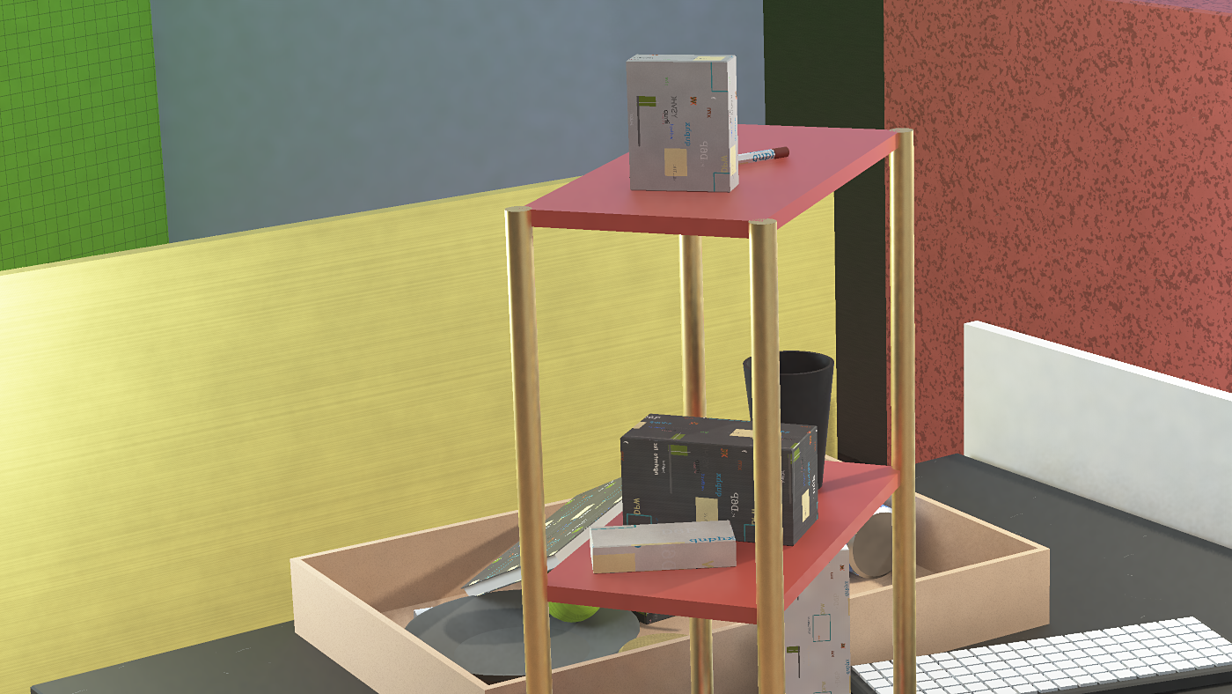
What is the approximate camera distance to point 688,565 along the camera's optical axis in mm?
1888

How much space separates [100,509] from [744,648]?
0.751 meters

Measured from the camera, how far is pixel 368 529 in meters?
2.919

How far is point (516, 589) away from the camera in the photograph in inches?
102.08

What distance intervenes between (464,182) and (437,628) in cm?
362.0

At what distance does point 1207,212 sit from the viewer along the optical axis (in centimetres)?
362.8

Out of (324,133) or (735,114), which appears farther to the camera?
(324,133)

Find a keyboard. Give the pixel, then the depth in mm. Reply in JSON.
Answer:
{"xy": [1073, 663], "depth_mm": 2390}

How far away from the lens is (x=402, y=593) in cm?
262.2

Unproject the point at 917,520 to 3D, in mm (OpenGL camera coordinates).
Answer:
(302, -174, -2681)

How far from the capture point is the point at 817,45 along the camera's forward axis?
16.193 ft

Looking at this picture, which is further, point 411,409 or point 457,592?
point 411,409

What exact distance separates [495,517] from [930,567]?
43.8 cm

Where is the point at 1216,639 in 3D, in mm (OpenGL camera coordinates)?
(546, -266, -2434)

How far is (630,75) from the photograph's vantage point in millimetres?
1825

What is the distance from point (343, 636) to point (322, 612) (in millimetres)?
47

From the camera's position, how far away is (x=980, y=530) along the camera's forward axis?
8.501 ft

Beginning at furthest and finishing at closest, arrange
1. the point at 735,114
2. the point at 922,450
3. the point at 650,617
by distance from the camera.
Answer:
the point at 922,450 > the point at 650,617 > the point at 735,114
